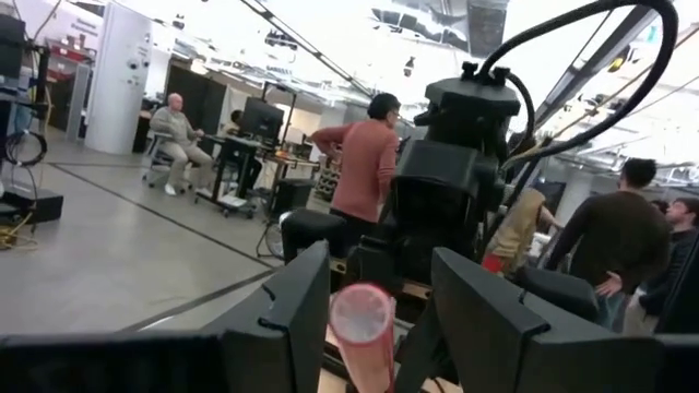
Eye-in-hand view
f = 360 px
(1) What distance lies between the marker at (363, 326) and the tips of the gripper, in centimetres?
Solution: I estimate 2.2 cm.
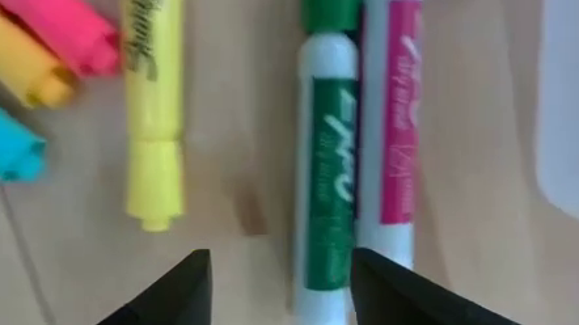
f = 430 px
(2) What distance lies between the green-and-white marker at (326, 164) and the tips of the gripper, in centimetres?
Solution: I estimate 3.4 cm.
